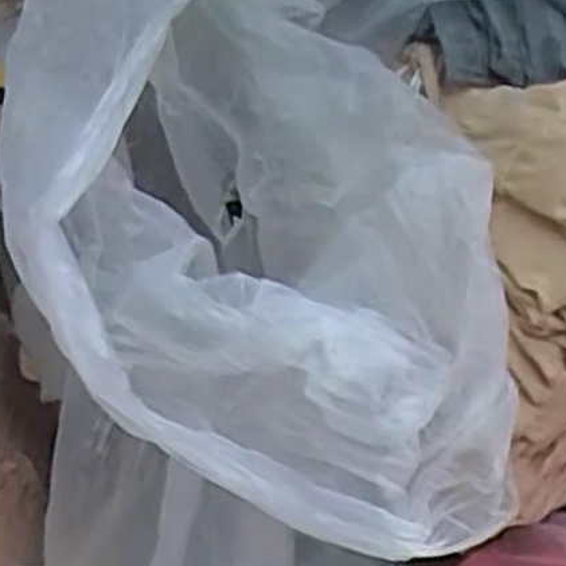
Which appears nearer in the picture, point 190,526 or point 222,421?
point 222,421

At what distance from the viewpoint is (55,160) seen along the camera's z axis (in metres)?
0.644

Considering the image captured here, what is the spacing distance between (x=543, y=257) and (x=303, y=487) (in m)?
0.347

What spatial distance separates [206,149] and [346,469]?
35.2cm

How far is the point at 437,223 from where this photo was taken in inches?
30.86

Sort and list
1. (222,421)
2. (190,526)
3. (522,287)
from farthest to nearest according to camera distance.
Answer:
(522,287) → (190,526) → (222,421)

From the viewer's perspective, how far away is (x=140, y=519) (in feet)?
3.115

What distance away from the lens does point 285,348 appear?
0.681 meters

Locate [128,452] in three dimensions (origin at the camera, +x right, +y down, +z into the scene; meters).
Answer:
(-0.145, 0.159, 0.930)

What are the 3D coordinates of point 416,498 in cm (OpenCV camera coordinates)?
(9.2, 14.9, 68.8)

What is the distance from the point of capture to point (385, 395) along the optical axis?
65.8 centimetres

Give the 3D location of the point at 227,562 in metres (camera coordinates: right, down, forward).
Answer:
(-0.048, 0.246, 0.867)

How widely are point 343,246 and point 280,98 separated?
5.77 inches

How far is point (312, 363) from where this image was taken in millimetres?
681

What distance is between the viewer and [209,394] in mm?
720

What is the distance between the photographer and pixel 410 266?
797mm

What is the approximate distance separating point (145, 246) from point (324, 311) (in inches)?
6.30

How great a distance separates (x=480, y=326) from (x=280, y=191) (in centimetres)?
24.4

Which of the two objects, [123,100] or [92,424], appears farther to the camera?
[92,424]

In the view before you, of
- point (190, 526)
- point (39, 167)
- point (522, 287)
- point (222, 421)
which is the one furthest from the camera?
point (522, 287)

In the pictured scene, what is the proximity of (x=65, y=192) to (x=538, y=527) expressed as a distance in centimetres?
70.6

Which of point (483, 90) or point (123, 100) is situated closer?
point (123, 100)

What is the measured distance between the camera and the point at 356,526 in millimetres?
657
